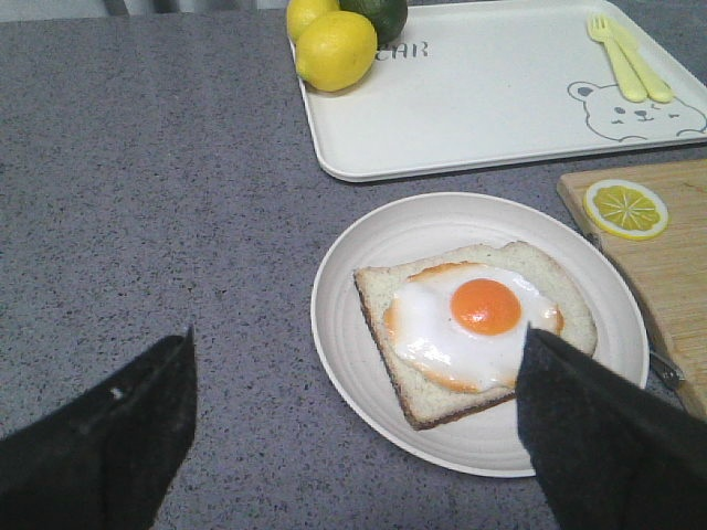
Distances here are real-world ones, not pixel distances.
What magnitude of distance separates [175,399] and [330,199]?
33.7 centimetres

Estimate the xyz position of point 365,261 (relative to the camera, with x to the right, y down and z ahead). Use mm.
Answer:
(7, 14, 371)

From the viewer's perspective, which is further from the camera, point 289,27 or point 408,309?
point 289,27

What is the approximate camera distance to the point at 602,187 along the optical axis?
1.348 ft

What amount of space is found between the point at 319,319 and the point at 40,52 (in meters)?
0.445

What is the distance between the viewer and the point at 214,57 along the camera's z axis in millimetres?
555

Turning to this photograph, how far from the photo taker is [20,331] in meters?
0.339

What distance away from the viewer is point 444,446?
29.2cm

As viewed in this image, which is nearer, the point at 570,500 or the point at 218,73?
the point at 570,500

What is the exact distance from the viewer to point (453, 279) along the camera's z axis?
341 mm

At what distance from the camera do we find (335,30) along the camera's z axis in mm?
477

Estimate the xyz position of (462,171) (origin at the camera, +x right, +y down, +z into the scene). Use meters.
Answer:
(0.089, -0.057, 0.448)

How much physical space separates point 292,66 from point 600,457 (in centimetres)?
52.0

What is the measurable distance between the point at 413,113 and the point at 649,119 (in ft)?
0.701

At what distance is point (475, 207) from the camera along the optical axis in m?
0.390

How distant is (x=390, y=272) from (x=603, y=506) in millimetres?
273

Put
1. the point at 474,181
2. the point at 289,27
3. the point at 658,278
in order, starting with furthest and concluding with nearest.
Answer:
the point at 289,27 > the point at 474,181 > the point at 658,278

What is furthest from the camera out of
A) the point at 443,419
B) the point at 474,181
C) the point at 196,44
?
the point at 196,44

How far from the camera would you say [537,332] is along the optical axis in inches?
4.00

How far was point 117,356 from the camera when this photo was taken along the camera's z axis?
0.330m

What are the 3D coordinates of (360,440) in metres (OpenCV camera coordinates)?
(0.003, 0.110, 0.300)

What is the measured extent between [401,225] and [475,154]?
11.7 centimetres
